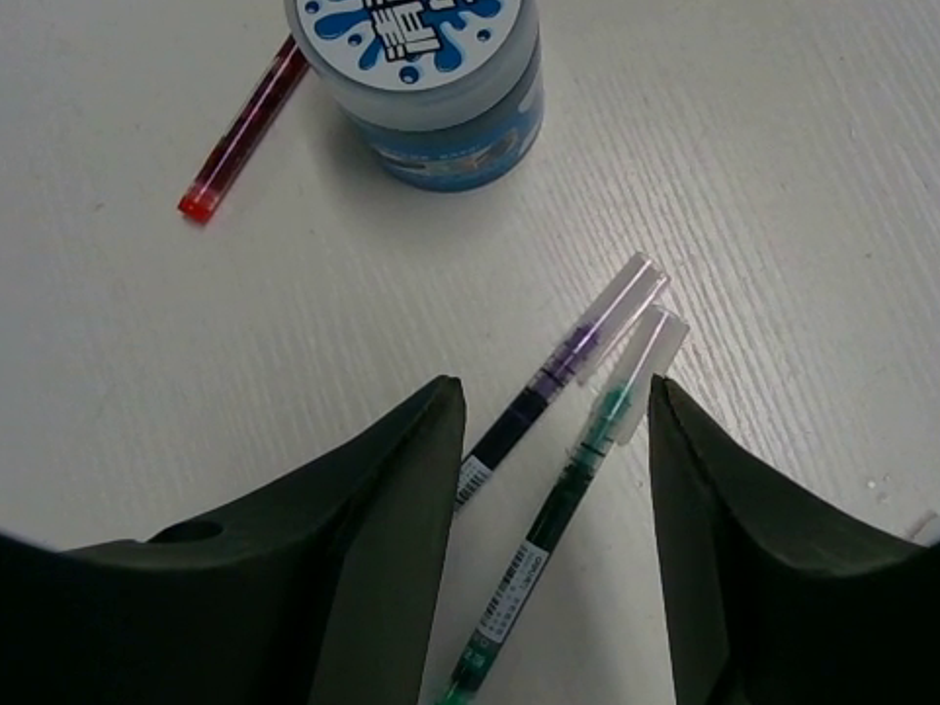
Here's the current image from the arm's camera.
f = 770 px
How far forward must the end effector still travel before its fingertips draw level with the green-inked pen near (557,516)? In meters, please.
roughly 0.019 meters

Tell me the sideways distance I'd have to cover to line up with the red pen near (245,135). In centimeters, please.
10.8 centimeters left

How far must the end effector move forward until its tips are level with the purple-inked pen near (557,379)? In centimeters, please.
roughly 5.6 centimeters

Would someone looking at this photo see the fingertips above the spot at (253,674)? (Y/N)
Y

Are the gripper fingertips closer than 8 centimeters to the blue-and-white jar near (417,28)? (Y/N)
N

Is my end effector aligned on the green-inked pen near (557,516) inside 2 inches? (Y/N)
N

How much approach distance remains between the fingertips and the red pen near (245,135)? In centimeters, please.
roughly 12.3 centimeters

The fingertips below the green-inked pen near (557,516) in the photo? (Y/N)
N

